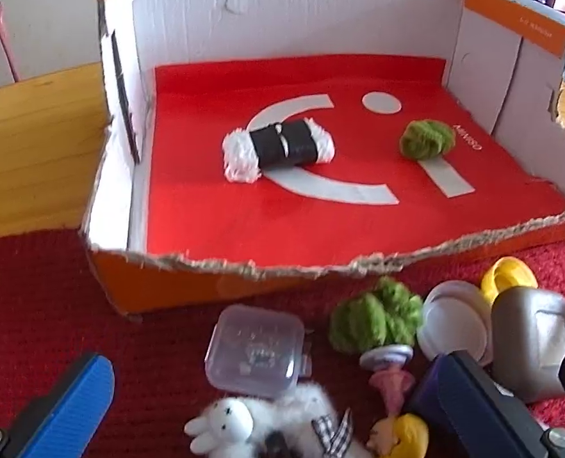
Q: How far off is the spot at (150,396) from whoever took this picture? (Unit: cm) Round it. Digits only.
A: 14
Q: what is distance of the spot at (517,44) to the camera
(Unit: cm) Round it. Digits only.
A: 23
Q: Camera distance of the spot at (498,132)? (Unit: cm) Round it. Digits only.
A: 28
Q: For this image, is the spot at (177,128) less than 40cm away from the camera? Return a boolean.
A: True
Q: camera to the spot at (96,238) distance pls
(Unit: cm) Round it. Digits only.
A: 13
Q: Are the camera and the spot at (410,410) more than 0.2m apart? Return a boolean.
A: False
